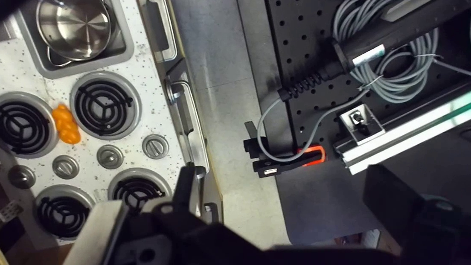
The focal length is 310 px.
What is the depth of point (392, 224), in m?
0.136
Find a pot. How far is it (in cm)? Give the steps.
Pixel: (73, 22)
Edge pixels: (36, 23), (110, 23)
Apparent span = 110 - 36 = 74 px
Physical span ≈ 12.7 cm
Depth = focal length · physical span / apparent span = 310 · 12.7 / 74 = 53.2 cm
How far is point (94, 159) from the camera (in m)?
0.625
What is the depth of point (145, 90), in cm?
58.5
